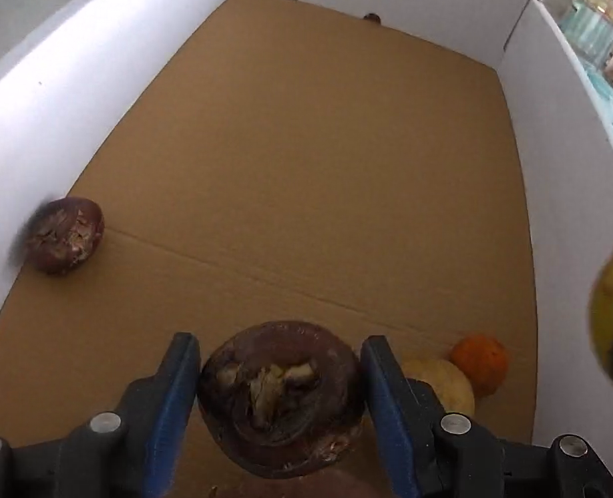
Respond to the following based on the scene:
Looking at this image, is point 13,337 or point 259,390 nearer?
point 259,390

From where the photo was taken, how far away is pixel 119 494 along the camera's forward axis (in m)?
0.062

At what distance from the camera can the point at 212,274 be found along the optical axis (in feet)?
0.645

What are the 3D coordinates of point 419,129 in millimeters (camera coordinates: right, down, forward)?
(84, -87, 288)

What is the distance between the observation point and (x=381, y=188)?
0.818 feet

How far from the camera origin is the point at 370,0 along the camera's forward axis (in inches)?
13.71

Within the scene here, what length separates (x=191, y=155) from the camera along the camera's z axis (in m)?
0.231

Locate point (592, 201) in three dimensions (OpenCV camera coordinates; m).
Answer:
(0.167, -0.026, 0.197)

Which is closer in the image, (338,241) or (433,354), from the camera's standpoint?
(433,354)

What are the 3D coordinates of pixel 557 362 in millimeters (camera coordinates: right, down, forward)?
(141, 64, 195)

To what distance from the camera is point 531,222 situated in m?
0.265

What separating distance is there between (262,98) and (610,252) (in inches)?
9.31

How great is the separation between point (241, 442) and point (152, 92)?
0.237 meters

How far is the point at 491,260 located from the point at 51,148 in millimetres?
255

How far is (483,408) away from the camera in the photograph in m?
0.191

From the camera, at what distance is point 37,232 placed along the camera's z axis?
0.526 ft

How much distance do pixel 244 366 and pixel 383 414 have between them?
0.120 feet

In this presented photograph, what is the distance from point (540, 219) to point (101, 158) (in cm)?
28.7

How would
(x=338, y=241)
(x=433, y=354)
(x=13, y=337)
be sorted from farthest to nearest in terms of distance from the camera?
(x=338, y=241) > (x=433, y=354) > (x=13, y=337)

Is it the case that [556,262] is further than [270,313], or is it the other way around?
[556,262]

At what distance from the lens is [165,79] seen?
0.853ft

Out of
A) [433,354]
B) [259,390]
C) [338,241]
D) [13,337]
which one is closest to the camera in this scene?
[259,390]
